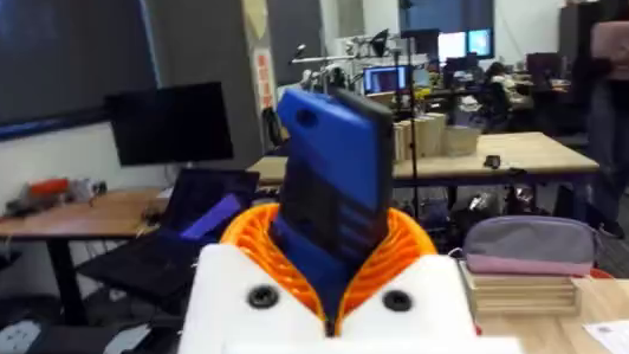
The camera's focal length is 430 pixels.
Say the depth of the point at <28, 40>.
Somewhere near 87.4 in.

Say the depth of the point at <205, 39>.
Somewhere near 122.5 in.

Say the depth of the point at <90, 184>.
Somewhere near 84.5 in.

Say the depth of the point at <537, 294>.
Somewhere near 30.1 in.

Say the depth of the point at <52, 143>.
Somewhere near 89.2 in.

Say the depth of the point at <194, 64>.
Somewhere near 125.4 in.

